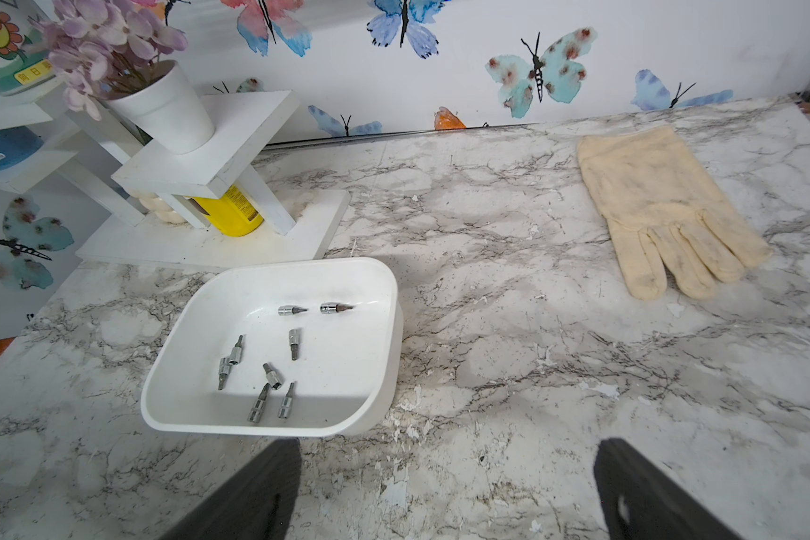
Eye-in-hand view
> Of right or left, which half of the picture contains the cream glove?
right
> Turning the photo 90 degrees so its left edge becomes the bottom, would the cream glove be below or above the gripper?
above
> Nudging the white pot at (x=162, y=108) so it sits further from the image's vertical centre line means moving it which way, left or right?
left
> Which half of the photo could you skip when looking for the white pot at (x=162, y=108), left or right?
right
